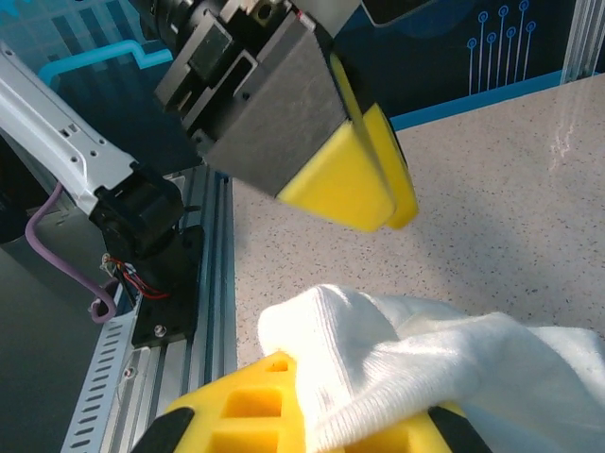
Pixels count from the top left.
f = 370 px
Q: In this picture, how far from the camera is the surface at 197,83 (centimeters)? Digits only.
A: 14.2
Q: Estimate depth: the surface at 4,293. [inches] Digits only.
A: 21.2
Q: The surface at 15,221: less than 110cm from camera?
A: Yes
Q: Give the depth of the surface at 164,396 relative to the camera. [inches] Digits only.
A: 13.8
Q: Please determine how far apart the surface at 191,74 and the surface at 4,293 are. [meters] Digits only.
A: 0.587
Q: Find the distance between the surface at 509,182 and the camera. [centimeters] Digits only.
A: 48.0
